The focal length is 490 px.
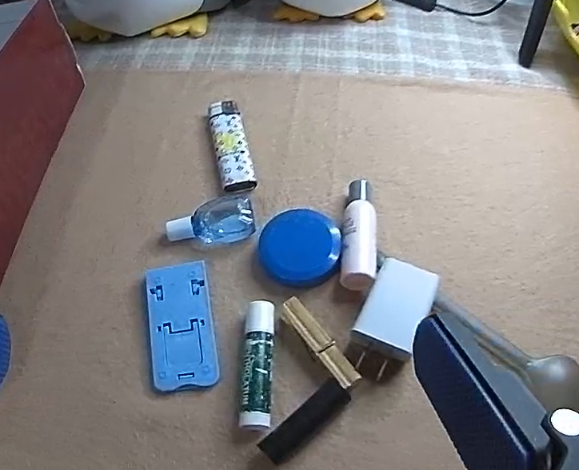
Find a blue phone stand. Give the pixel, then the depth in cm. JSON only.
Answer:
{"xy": [178, 328], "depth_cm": 27.5}

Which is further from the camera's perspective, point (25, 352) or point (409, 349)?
point (25, 352)

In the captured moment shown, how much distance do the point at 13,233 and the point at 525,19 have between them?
19.85 inches

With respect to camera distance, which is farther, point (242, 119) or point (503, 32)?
point (503, 32)

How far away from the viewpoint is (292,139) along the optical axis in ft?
1.16

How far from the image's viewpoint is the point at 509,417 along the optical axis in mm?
77

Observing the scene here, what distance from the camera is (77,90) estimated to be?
386 millimetres

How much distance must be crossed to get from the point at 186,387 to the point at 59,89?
10.14 inches

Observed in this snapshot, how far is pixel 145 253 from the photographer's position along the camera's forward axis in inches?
12.10

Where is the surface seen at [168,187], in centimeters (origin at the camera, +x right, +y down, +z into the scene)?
(-8.4, -3.3, 33.5)

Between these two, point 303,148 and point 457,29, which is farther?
point 457,29

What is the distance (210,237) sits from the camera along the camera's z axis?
0.998 ft

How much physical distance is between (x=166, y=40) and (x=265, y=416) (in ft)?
1.16

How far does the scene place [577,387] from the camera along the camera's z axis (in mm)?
245

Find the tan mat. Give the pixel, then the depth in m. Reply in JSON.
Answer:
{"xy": [566, 224], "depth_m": 0.305}

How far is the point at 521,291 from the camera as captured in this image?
28.3cm

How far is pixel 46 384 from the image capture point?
25.9 centimetres

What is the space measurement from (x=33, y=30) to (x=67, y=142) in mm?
96

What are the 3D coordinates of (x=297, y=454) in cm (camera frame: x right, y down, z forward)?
(0.8, 11.5, 24.1)
